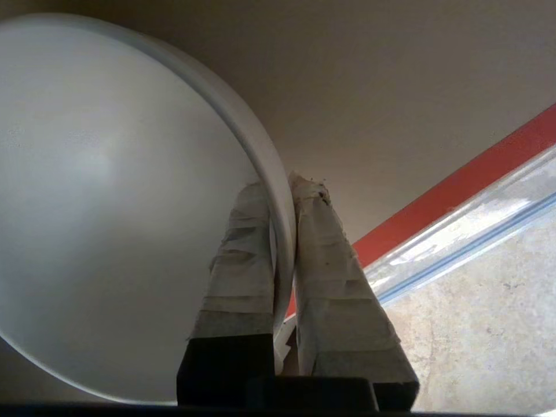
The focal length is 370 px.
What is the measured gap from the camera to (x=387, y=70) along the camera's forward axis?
0.418 ft

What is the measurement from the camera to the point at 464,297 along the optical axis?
0.626 meters

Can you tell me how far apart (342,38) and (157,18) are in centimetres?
7.7

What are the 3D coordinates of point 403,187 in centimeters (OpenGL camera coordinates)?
(4.3, 0.7, -13.1)

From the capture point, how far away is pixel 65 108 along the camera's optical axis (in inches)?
5.22

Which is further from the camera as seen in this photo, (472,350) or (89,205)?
(472,350)

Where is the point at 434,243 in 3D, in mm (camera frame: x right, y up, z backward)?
(130, -29, -319)

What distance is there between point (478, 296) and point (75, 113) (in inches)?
25.47

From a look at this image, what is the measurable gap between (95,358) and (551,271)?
2.077 feet

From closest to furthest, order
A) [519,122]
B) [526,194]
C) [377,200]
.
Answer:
[519,122] → [377,200] → [526,194]

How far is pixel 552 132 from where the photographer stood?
106mm

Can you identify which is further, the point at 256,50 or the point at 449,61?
the point at 256,50

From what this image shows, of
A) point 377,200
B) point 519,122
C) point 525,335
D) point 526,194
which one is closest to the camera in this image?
point 519,122

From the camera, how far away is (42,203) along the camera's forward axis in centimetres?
14.9

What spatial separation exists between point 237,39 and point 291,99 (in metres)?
0.032

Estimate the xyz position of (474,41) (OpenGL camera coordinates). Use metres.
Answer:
(0.059, 0.050, -0.116)

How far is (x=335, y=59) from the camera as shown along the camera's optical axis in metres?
0.133

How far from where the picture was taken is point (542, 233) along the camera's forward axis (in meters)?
0.563

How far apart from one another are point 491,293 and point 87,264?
625mm

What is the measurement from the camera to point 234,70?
14.6 cm

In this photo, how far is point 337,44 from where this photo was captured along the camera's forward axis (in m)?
0.132

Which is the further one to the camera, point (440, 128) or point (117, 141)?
point (117, 141)

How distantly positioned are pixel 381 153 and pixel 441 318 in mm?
603
